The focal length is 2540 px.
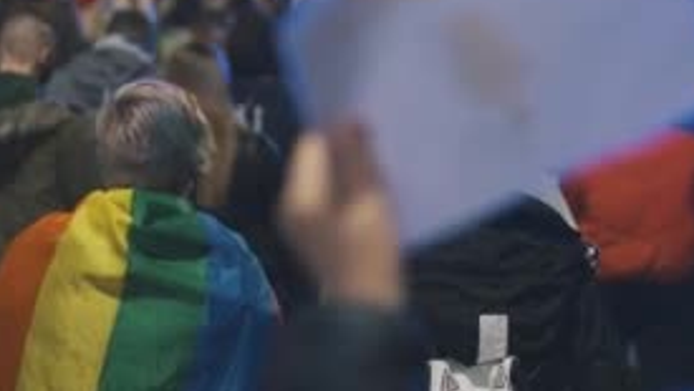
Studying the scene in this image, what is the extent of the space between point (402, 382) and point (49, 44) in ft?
23.3

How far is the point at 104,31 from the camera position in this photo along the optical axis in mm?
13438

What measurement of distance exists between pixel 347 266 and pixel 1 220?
634 cm

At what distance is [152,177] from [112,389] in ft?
1.69

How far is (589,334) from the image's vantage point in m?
6.62

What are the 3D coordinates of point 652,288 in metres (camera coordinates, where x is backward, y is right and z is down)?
(-8.89, 1.07, 0.33)

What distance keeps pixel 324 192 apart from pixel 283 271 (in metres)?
5.34

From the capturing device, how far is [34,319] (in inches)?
224

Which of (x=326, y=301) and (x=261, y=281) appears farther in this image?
(x=261, y=281)

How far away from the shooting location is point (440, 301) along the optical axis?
6428 mm

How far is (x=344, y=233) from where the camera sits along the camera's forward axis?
2590mm

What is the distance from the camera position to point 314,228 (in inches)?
102

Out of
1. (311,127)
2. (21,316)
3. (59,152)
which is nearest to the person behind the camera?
(311,127)

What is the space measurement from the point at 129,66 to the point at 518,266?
3.91 m

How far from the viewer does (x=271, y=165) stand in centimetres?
805

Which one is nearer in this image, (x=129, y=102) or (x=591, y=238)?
(x=129, y=102)

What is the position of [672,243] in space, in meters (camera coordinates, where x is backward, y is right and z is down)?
(-8.80, 1.13, 0.17)

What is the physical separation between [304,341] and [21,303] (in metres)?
3.13

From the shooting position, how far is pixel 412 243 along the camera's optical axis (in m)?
2.60

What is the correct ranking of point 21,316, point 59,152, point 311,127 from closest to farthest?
point 311,127 < point 21,316 < point 59,152

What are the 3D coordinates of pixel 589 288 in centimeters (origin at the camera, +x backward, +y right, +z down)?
(-663, 63, 24)

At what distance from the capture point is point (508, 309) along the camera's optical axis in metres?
6.46

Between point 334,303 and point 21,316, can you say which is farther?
point 21,316
